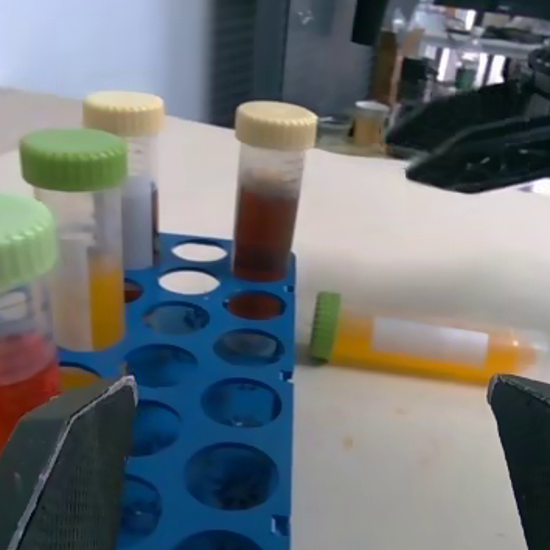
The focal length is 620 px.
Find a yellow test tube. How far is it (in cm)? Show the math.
Location: (465, 353)
Endpoints: (314, 324), (534, 364)
Apparent size = √((534 − 314)² + (364 − 324)²) = 224 px
True size ≈ 11.0 cm
Distance = focal length × true size / apparent size = 620 × 11.0 / 224 = 30.4 cm
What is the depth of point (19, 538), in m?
0.060
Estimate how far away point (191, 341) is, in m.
0.239
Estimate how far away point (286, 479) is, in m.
0.179
